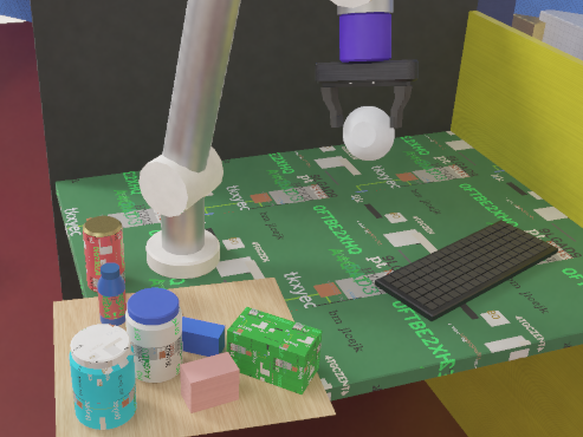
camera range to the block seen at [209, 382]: 1.10 meters.
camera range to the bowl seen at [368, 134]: 1.14 meters.
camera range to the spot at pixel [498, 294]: 1.41 meters.
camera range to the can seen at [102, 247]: 1.30 meters.
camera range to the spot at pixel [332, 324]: 1.31 meters.
